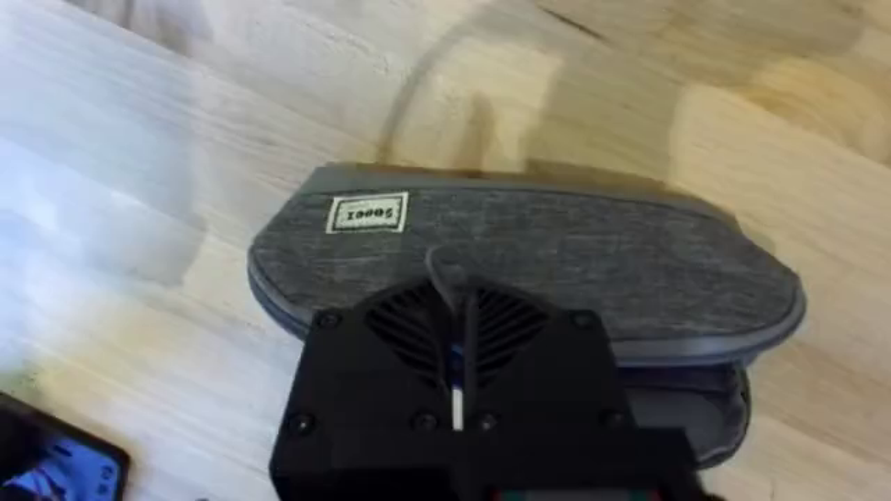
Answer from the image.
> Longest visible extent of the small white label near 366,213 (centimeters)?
Around 3.4 centimeters.
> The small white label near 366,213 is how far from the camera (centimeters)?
Around 22.8 centimeters.
